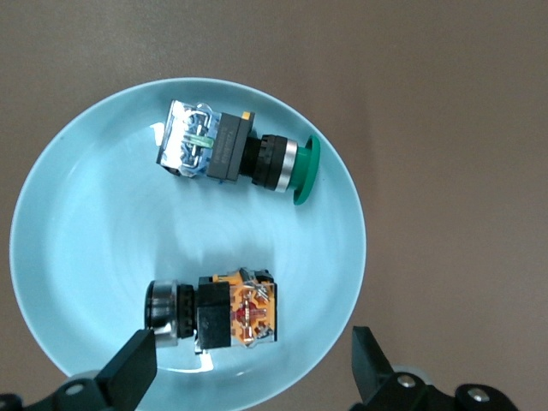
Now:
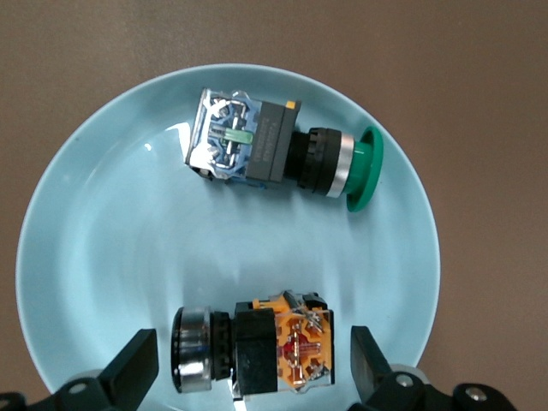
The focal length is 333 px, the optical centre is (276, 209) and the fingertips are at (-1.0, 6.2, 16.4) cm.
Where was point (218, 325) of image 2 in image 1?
[183, 295]
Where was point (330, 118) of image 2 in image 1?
[280, 125]
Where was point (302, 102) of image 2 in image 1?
[256, 113]
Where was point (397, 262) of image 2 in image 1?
[334, 245]
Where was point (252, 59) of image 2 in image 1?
[216, 70]
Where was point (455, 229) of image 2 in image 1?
[384, 219]
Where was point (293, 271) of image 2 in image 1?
[248, 252]
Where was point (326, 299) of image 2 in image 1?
[274, 275]
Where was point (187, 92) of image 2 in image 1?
[159, 98]
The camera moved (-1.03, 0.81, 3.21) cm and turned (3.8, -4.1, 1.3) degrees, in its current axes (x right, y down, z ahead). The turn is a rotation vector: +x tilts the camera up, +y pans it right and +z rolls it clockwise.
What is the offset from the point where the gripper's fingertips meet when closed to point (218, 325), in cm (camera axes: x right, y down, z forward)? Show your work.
Match in image 1: (183, 295)
Lens distortion: small
Corrected for the turn = (183, 295) rotated by (-3.8, 4.1, -1.3) degrees = (209, 319)
Parallax in x = 209 - 218 = -9 px, too small to triangulate
Depth by eye ≈ 14.1 cm
Right of the camera = (x - centre x) * depth / focal length = (218 - 276) * 14.1 / 333 = -2.5 cm
Down from the camera = (y - centre y) * depth / focal length = (325 - 209) * 14.1 / 333 = 4.9 cm
From the fingertips = (right, down, depth) - fingertips = (-2.5, 4.9, 14.1) - (-1.0, 6.2, 16.4) = (-1.5, -1.3, -2.3) cm
Would the fingertips close on that exact spot? maybe
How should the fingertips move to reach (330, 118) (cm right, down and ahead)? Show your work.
Match in image 1: (280, 125)
Lens distortion: small
Corrected for the turn = (280, 125) rotated by (-3.8, 4.1, -1.3) degrees = (302, 148)
Parallax in y = 148 - 118 = 30 px
Pixels from centre = 148 - 209 = -61 px
Depth = (focal length * move down - pixels from centre * move ahead) / parallax = (333 * 0.81 - (-61) * 3.21) / 30 = (269.73 - (-195.81)) / 30 = 465.54 / 30 = 15.5 cm
Right of the camera = (x - centre x) * depth / focal length = (330 - 276) * 15.5 / 333 = 2.5 cm
Down from the camera = (y - centre y) * depth / focal length = (118 - 209) * 15.5 / 333 = -4.2 cm
From the fingertips = (right, down, depth) - fingertips = (2.5, -4.2, 15.5) - (-1.0, 6.2, 16.4) = (3.5, -10.4, -0.9) cm
Would the fingertips close on that exact spot? no
